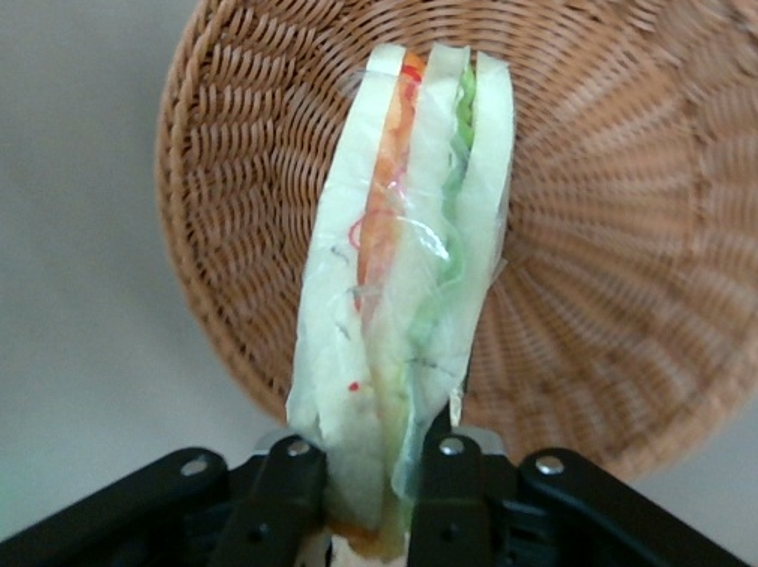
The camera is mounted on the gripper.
How long is the small triangular wedge sandwich please in inches?
That's around 5.0 inches.

Confirm or deny: the small triangular wedge sandwich is wider than 3.3 inches. Return a boolean.
False

Please tell me the depth of the small triangular wedge sandwich as seen from the camera. Give it in inches.
Estimated at 5.1 inches.

